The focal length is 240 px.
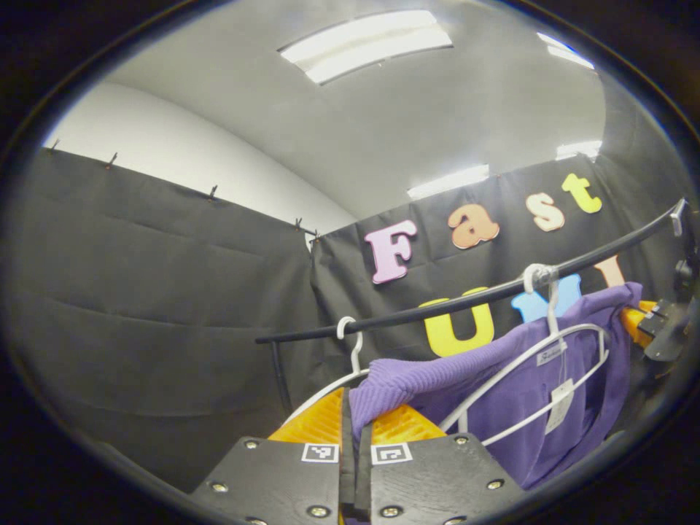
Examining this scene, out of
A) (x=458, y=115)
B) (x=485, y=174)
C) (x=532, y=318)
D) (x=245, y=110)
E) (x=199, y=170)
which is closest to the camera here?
(x=532, y=318)

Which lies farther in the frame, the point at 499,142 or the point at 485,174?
the point at 485,174

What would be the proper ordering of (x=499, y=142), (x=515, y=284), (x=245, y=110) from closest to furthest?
(x=515, y=284)
(x=245, y=110)
(x=499, y=142)

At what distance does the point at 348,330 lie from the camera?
1.024 ft

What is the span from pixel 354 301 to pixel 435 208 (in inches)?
26.93

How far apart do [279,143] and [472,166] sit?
2.151 metres

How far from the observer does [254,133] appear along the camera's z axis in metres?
1.538

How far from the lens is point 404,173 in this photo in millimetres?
2397

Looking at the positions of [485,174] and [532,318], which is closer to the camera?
[532,318]

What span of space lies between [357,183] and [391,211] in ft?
4.604

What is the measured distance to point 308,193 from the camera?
216.3 centimetres

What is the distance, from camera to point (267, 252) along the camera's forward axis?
3.662ft

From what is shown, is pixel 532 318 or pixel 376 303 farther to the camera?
pixel 376 303

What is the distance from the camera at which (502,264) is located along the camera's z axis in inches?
34.51

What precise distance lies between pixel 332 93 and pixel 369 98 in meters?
0.295

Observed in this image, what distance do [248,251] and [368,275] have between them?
23.62 inches

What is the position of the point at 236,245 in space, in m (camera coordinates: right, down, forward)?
(-0.521, -0.091, 0.982)

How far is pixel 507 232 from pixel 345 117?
1558 mm

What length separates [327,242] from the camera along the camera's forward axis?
1.356 metres

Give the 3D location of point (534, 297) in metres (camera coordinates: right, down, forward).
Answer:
(0.783, 0.166, 0.749)

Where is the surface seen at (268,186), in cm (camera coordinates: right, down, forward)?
(-62.4, -66.7, 163.2)

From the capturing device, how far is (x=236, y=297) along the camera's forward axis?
862 mm

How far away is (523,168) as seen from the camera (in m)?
0.944
